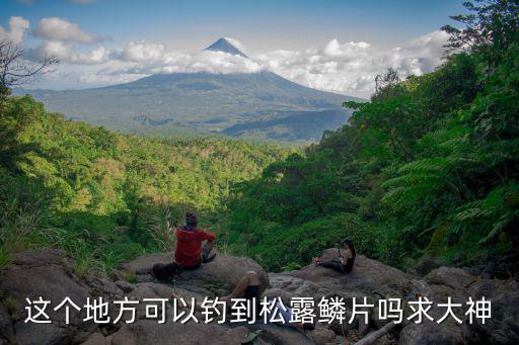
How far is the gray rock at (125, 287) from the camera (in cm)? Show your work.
Edge pixels: (117, 280), (130, 291)
True size: about 21.5 cm
Size in the image = sqrt((130 - 117)^2 + (291 - 280)^2) = 17 px
Focal length: about 380 px
Distance from the camera = focal length * true size / size in the image = 380 * 21.5 / 17 = 480.6 cm
